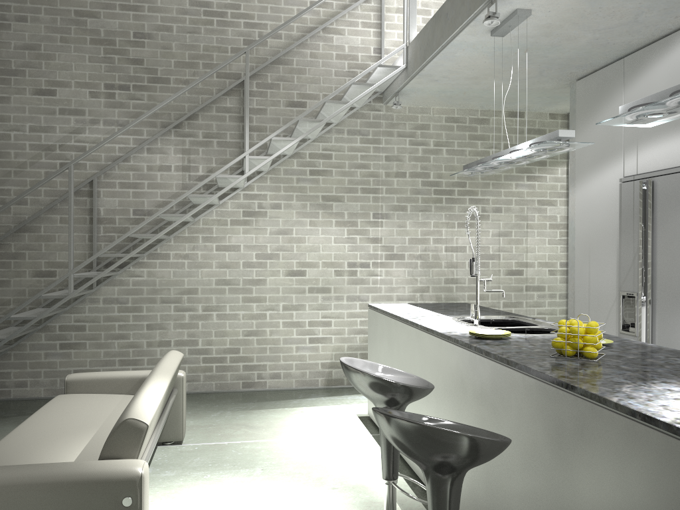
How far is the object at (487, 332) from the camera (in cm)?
312.3
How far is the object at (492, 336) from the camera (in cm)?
312.3
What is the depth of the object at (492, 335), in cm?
312.3
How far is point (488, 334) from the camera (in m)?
3.115
